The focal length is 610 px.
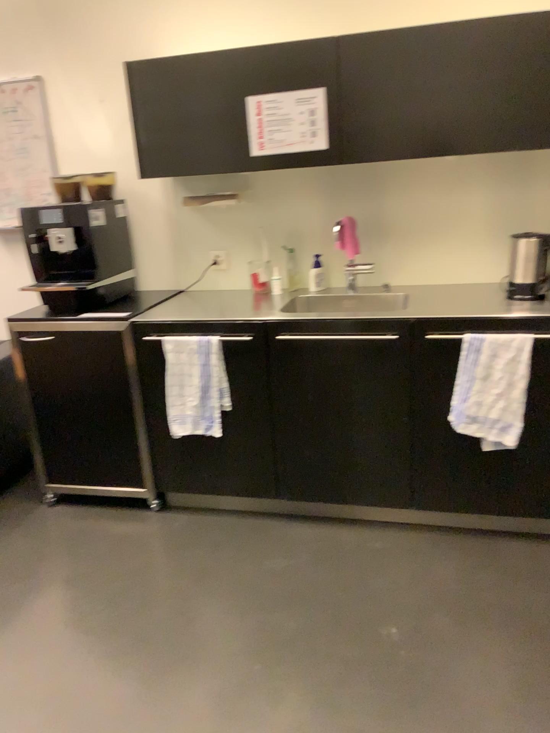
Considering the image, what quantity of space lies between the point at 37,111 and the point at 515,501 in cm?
275

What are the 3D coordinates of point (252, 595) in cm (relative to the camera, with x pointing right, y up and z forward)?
(-8, -84, 215)

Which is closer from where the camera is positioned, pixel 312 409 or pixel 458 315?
pixel 312 409

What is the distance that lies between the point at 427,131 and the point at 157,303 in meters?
1.52

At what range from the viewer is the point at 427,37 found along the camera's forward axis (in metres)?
2.13

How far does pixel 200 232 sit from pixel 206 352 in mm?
795

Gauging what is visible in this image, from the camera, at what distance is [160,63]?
7.77 ft

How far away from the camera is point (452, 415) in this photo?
221cm

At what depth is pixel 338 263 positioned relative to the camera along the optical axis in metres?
2.80

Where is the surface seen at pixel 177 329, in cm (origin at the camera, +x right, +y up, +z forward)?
(-38, 11, 239)

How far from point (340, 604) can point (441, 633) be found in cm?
34

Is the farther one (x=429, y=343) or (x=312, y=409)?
(x=312, y=409)

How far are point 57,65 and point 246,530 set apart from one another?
89.8 inches

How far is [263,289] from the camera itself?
2.86 meters

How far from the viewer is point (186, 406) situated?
246 centimetres

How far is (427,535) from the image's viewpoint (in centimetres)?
244

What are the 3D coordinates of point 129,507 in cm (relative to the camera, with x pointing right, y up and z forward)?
(-66, -68, 277)

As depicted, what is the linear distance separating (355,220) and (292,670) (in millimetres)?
1834

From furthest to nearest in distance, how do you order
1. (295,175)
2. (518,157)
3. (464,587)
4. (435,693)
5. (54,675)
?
(295,175)
(518,157)
(464,587)
(54,675)
(435,693)

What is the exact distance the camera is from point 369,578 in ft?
7.21

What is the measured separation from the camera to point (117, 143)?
2879 millimetres

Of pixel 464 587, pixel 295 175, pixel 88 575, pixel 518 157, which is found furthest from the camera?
pixel 295 175

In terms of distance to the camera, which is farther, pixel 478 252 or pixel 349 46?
pixel 478 252
